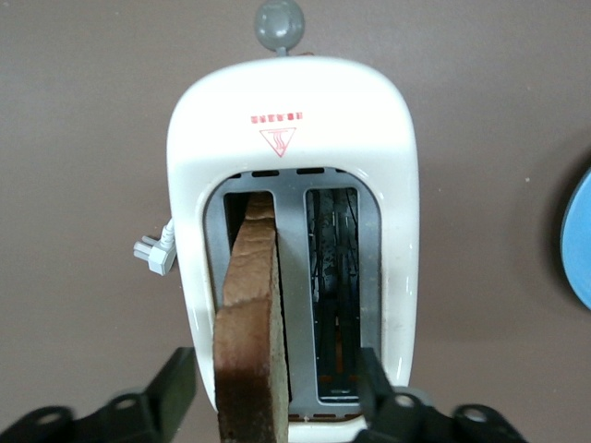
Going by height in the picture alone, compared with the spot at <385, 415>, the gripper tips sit higher.
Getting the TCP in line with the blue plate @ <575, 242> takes 0.258 meters to the right and 0.034 meters up.
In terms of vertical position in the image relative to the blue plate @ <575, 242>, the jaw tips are further down.
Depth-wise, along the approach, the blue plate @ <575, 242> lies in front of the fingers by 0.156 meters.
